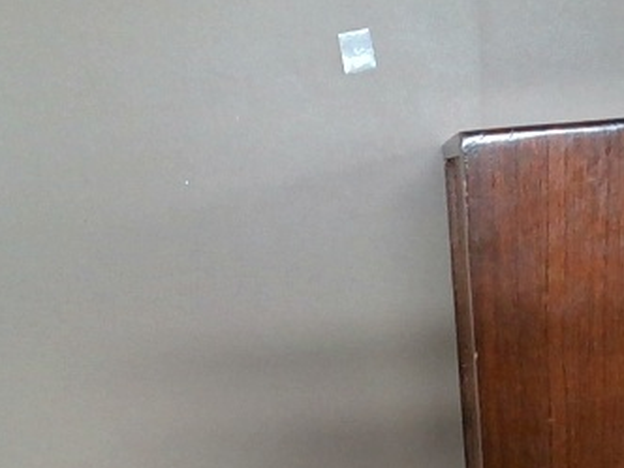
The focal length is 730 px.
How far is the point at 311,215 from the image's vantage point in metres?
0.579

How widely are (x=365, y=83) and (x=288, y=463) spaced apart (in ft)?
1.026

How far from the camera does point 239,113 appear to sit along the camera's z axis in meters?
0.579

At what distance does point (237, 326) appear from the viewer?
59.4 cm

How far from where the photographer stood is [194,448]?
0.607 metres

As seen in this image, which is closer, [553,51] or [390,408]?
[553,51]

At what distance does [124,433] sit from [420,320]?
0.865 ft

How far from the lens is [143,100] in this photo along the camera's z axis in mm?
587

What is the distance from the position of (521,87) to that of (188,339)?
328mm

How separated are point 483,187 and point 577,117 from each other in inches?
9.17

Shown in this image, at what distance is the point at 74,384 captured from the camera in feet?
2.016

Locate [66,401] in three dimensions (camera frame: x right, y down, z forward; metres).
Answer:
(-0.203, 0.140, 0.617)

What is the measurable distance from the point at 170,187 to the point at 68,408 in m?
0.205

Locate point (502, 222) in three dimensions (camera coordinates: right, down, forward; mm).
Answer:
(95, -6, 359)

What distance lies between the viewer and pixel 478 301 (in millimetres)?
363

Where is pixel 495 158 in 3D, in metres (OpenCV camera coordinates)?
(0.091, -0.037, 0.357)

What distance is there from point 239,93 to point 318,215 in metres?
0.110

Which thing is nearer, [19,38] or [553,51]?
[553,51]

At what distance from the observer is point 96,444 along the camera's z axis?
24.28 inches

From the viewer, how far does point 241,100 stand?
1.897 ft
